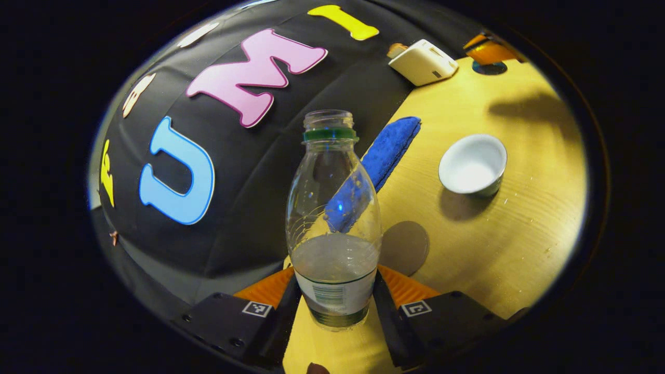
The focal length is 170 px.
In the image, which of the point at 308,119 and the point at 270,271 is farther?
the point at 270,271

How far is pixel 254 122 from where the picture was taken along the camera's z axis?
34.1 centimetres

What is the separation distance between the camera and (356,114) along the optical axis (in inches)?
16.65

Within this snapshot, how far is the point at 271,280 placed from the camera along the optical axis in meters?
0.102

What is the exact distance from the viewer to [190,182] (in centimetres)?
32.8

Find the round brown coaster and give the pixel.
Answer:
(404,249)

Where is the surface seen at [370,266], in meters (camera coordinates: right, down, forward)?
(0.023, 0.053, 0.091)

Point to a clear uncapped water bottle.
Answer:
(333, 218)

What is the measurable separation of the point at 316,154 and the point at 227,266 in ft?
2.142

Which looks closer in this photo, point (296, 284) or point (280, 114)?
point (296, 284)

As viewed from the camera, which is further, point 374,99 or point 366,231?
point 374,99

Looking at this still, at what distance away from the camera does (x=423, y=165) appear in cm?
27.7

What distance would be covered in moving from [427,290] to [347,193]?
0.095 meters

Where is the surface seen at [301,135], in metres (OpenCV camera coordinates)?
(-0.078, -0.158, 0.394)

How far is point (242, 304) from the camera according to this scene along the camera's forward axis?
2.44 inches

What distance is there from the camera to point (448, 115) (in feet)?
0.919

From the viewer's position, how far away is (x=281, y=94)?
335mm

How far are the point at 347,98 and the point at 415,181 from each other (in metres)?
0.315

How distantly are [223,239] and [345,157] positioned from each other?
1.759 ft
